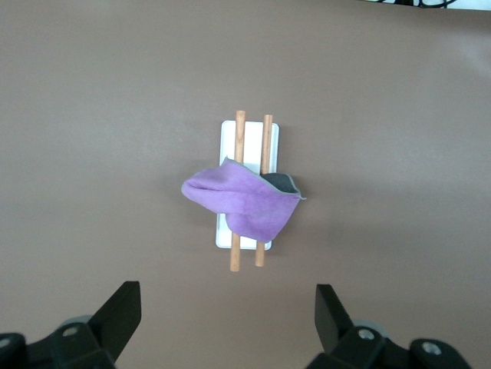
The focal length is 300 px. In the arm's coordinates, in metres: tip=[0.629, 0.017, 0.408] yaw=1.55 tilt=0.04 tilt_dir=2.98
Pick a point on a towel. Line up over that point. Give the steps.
Towel: at (258, 204)
Spot straight below the gripper: (240, 220)
Gap right in the image ≈ 0.027 m
Gap up in the image ≈ 0.024 m
Image right, in the arm's axes = (cos(yaw), sin(yaw)) = (cos(1.55), sin(1.55)) = (0.021, 1.000)
Image up, in the arm's axes = (-sin(yaw), cos(yaw)) = (-1.000, 0.021)
Move = gap right × image right + gap up × image up = 0.027 × (0.021, 1.000) + 0.024 × (-1.000, 0.021) = (-0.023, 0.028) m
Goal = tip + move = (0.629, 0.017) + (-0.023, 0.028) = (0.606, 0.045) m
Distance to move = √((-0.023)² + 0.028²) = 0.036 m
Lined up before the move (within 0.02 m)? 0.036 ≥ 0.02, so no
